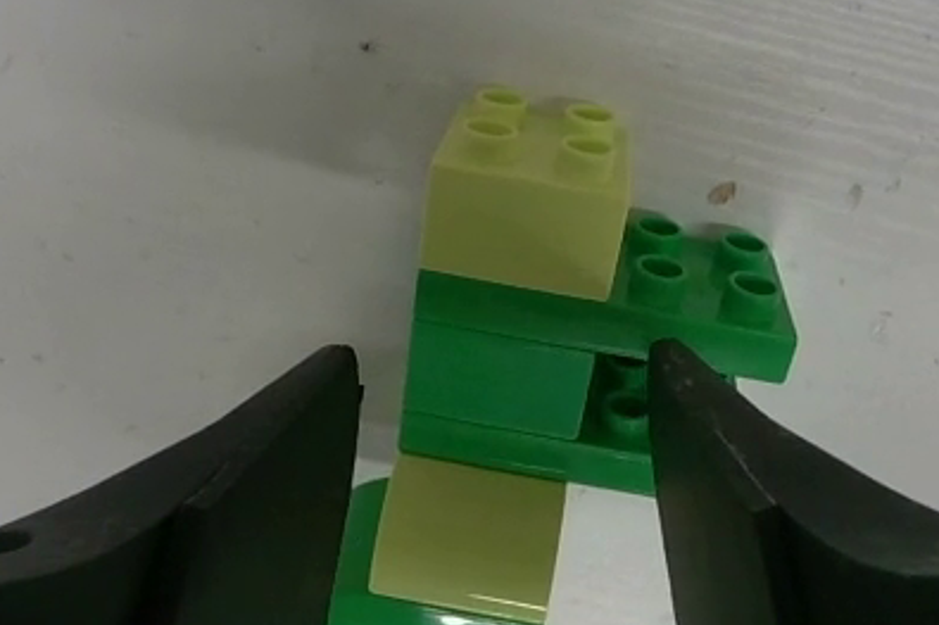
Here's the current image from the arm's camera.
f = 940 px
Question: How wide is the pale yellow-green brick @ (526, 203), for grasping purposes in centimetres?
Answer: Approximately 3.1 cm.

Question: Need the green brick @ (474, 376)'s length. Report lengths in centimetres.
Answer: Approximately 3.1 cm.

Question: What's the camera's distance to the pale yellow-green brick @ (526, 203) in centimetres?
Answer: Approximately 14.7 cm.

